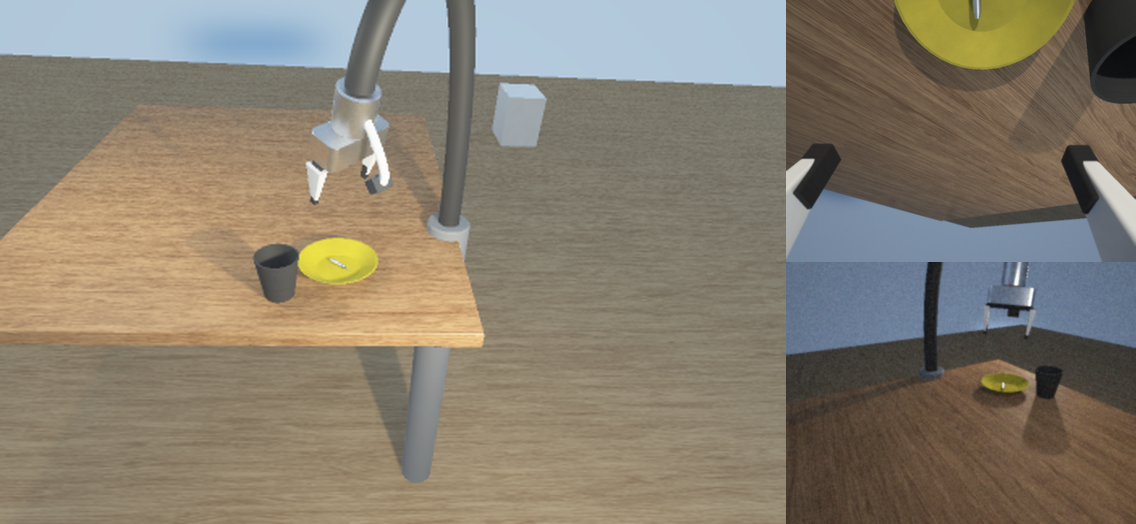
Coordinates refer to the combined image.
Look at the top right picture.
Tell me how far into the scene the cup seen at (x=1103, y=40) sits, measured from the camera.
A: 10 cm
B: 15 cm
B

the depth at the spot at pixel (x=958, y=185)?
A: 199 cm
B: 63 cm
C: 92 cm
D: 135 cm
B

Of the spot at pixel (x=899, y=172) and the spot at pixel (x=795, y=26), which is a longer way from the camera?
A: the spot at pixel (x=899, y=172)
B: the spot at pixel (x=795, y=26)
A

Measured from the camera, is the spot at pixel (x=908, y=169) farther than the spot at pixel (x=901, y=195)?
A: Yes
B: No
B

